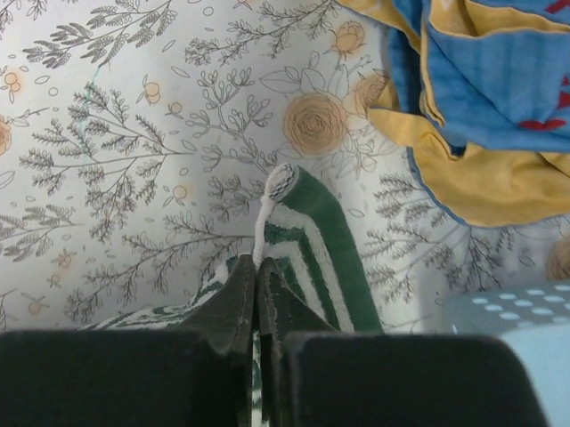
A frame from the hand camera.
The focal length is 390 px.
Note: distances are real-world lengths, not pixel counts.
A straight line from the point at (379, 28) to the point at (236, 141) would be 0.111 meters long.
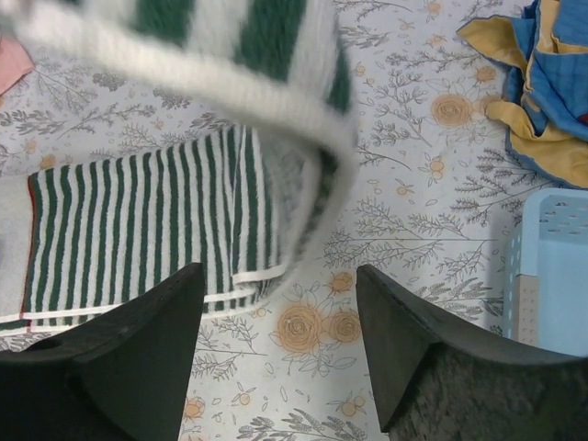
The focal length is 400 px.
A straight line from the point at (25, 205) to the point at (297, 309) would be 0.338 meters long.
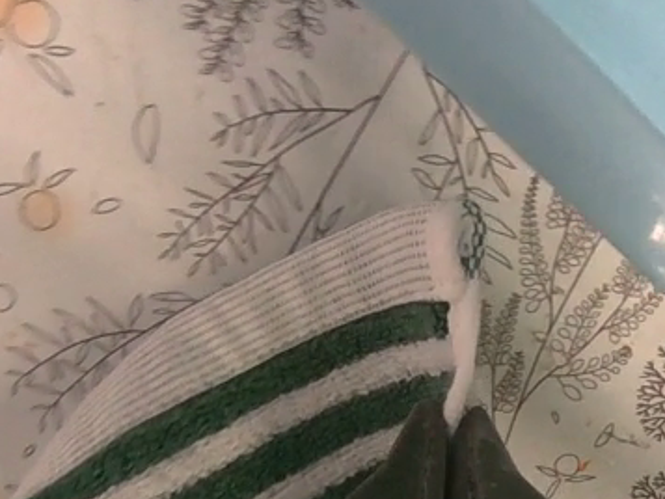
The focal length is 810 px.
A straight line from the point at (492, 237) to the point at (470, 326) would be 0.019 meters long.
